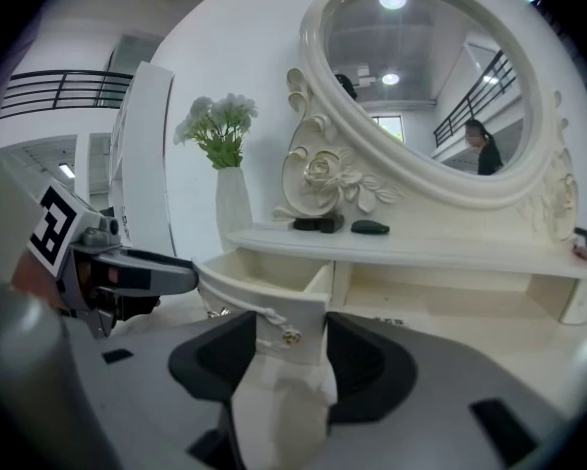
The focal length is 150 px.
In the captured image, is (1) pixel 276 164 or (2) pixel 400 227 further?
(1) pixel 276 164

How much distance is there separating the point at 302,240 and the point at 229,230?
16.4 cm

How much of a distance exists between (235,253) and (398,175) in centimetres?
26.3

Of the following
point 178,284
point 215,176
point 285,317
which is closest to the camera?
point 285,317

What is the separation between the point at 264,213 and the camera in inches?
15.14

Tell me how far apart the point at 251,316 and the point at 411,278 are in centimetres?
25.2

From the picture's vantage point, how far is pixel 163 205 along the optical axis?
72.5 cm

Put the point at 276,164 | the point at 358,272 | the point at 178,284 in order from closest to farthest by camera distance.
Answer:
the point at 178,284, the point at 358,272, the point at 276,164

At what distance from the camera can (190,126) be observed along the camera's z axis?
19.4 cm

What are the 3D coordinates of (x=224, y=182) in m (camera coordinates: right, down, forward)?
(-0.129, -0.098, 0.259)

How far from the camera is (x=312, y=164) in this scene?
23.6 centimetres

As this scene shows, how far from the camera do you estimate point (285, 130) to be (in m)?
0.309

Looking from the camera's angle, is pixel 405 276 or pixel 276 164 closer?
pixel 405 276

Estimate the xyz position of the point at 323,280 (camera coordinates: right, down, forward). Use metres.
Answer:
(0.028, 0.042, 0.136)

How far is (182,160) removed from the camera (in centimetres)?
56.6

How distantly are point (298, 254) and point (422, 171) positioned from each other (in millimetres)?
207

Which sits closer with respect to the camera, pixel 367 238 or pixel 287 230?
pixel 367 238

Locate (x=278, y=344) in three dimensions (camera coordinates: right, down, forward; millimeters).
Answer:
(-12, 86, 103)

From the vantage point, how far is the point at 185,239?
0.679m

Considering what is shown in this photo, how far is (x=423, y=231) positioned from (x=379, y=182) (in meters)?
0.102

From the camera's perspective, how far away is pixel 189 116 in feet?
0.613

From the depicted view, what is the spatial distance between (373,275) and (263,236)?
0.194 metres

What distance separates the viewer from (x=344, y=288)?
17.6cm
